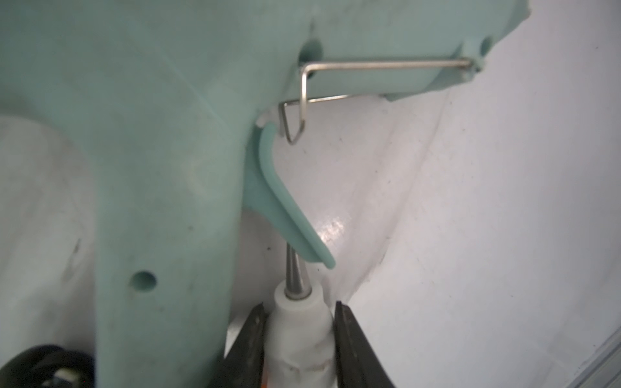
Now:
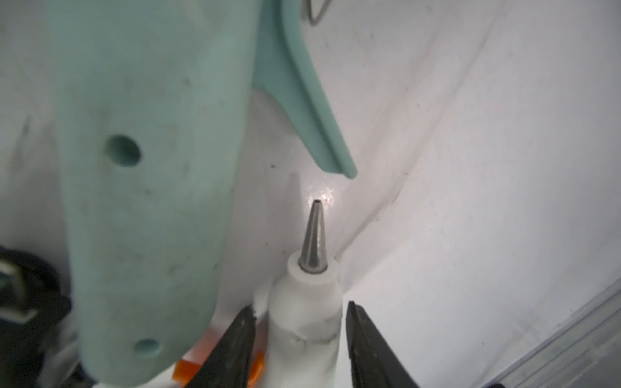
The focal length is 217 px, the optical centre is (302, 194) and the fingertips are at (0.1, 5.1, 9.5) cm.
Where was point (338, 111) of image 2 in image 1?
[320, 198]
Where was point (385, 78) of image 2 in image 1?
[356, 166]
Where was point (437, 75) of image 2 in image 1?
[401, 156]
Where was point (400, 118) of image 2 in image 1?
[374, 194]
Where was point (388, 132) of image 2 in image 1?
[366, 207]
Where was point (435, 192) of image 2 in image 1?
[418, 249]
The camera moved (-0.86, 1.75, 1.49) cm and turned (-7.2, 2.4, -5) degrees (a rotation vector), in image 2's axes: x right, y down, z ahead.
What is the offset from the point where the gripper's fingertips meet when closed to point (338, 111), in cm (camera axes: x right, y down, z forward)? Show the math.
Same point in image 1: (320, 198)
Lens distortion: small, but non-square pixels can throw off triangulation
Depth ~ 7.5 cm
Right of the camera ~ 1.2 cm
Down from the camera ~ -2.7 cm
Offset = (right, down, depth) - fingertips = (1.2, -2.7, 7.5) - (0.1, 5.1, 9.5) = (1.1, -7.8, -2.0) cm
Would closing now pinch that exact spot? no
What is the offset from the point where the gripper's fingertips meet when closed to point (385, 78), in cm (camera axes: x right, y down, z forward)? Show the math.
Same point in image 1: (356, 166)
Lens distortion: small
Corrected for the turn = (356, 166) rotated by (7.2, -2.4, 5) degrees = (351, 143)
Disparity in y = 143 - 78 = 65 px
Pixels from centre = 143 - 194 = -51 px
Depth = (focal length * move down - pixels from centre * move ahead) / disparity = (217 * 1.75 - (-51) * 1.49) / 65 = (379.75 - (-75.99)) / 65 = 455.74 / 65 = 7.0 cm
Right of the camera ~ 2.7 cm
Down from the camera ~ -3.5 cm
Offset = (right, down, depth) - fingertips = (2.7, -3.5, 7.0) - (0.1, 5.1, 9.5) = (2.6, -8.6, -2.5) cm
Would closing now pinch that exact spot? no
